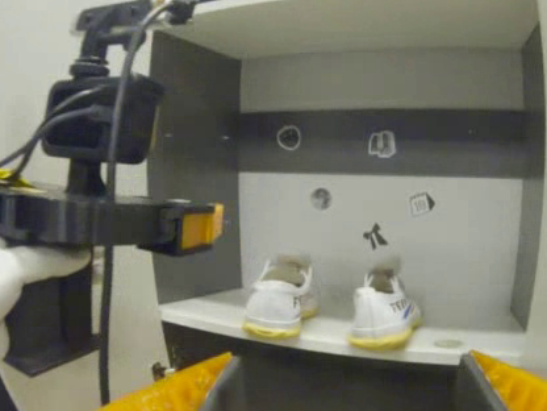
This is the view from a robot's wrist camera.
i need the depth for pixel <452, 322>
Around 542 mm.

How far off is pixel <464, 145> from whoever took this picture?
Around 618 mm.

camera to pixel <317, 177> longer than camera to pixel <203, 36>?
Yes.

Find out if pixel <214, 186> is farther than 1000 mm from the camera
No.

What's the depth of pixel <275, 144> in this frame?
Around 751 mm.

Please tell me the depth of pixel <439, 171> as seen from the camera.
Around 640 mm.

